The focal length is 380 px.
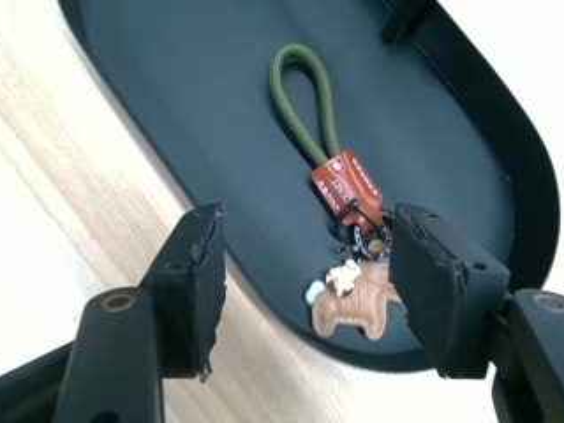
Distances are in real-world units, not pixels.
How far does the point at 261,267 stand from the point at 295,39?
125 mm

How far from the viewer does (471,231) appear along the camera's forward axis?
0.663ft

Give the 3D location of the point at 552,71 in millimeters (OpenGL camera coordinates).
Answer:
(152, 79, -215)

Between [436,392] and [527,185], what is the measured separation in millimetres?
113

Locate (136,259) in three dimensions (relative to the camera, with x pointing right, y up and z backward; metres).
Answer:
(-0.073, -0.024, -0.191)

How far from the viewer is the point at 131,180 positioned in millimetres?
195

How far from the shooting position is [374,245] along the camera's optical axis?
191 mm

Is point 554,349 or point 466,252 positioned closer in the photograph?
point 554,349

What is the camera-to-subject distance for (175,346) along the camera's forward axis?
0.242 feet

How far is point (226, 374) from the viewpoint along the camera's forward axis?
18.7cm

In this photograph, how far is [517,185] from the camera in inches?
7.88

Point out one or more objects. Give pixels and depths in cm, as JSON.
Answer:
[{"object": "keychain", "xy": [339, 207], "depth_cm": 19.2}]

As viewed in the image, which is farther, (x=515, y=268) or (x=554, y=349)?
(x=515, y=268)

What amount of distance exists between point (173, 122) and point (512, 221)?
186 millimetres

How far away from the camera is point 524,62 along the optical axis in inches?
8.47

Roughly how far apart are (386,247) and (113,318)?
152mm

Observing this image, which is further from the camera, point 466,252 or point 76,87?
point 76,87

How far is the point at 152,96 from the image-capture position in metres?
0.201
